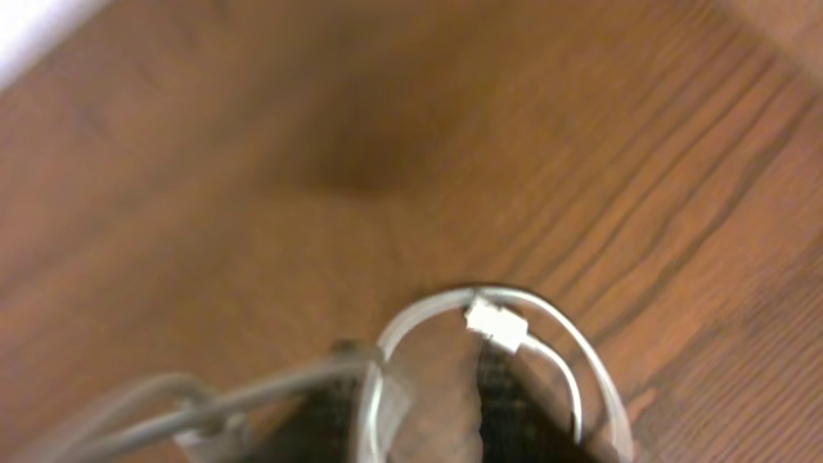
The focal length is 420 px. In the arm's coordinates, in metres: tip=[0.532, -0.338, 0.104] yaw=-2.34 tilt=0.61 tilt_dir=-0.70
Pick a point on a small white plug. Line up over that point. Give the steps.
Small white plug: pixel (493, 320)
Going straight down, the gripper lands at: (419, 342)
Offset right in the picture ≈ 0.036 m
Offset up in the picture ≈ 0.011 m
Picture right, in the arm's axes = (cos(yaw), sin(yaw)) = (cos(-2.34), sin(-2.34)) = (-0.696, -0.718)
Picture up, in the arm's axes = (-sin(yaw), cos(yaw)) = (0.718, -0.696)
Move = offset right × picture right + offset up × picture up = 0.036 × (-0.696, -0.718) + 0.011 × (0.718, -0.696) = (-0.017, -0.034) m
Target = tip + move = (0.532, -0.338) + (-0.017, -0.034) = (0.515, -0.372) m
Distance to move = √((-0.017)² + (-0.034)²) = 0.038 m
Already lined up (within 0.02 m)? 0.038 ≥ 0.02, so no
